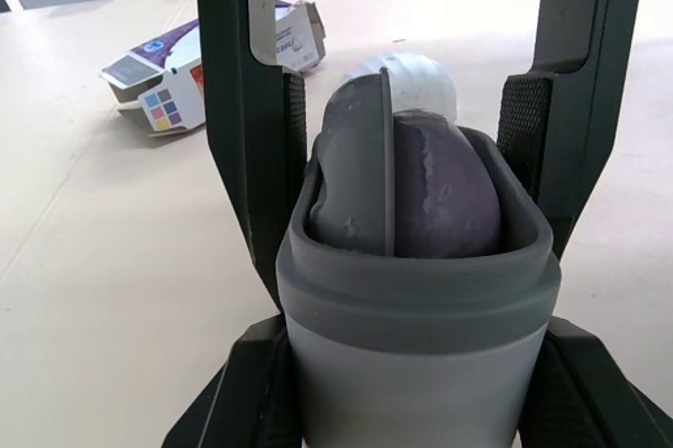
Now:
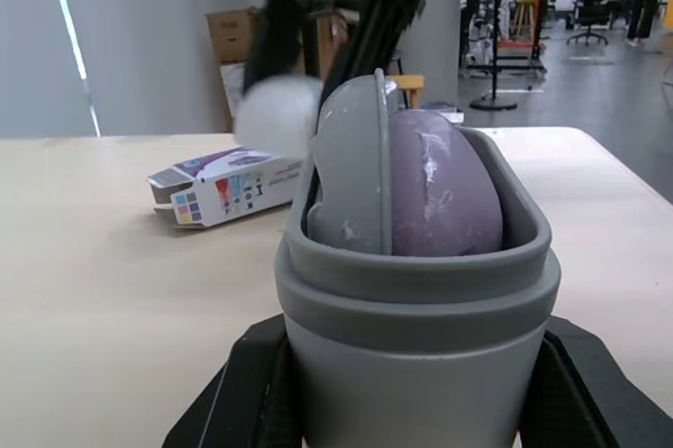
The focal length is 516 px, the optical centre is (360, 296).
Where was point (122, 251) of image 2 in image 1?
[93, 172]
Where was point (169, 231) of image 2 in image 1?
[142, 139]
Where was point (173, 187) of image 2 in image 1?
[138, 85]
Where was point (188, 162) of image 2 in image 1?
[149, 44]
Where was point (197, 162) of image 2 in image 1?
[161, 43]
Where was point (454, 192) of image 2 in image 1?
moved
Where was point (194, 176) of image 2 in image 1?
[161, 67]
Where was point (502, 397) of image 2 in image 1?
on the gripper
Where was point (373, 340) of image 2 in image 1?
on the gripper
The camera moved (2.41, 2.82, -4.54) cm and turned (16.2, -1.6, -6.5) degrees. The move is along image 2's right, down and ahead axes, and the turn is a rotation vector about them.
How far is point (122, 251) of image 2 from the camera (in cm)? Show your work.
Match in image 1: (93, 172)
Lens distortion: small
With the camera's turn undone = (93, 172) rotated by (-16.2, 1.6, 6.5) degrees = (127, 293)
Disparity in y = 293 - 251 = 42 px
Pixels from centre = 293 - 296 = -3 px
Depth = (focal length × move down - pixels from centre × move ahead) / disparity = (516 × 2.82 - (-3) × (-4.54)) / 42 = (1455.12 - 13.62) / 42 = 1441.5 / 42 = 34.3 cm
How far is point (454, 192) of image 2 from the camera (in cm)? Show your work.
Match in image 1: it moved, so can't triangulate
Estimated depth ≈ 7.3 cm
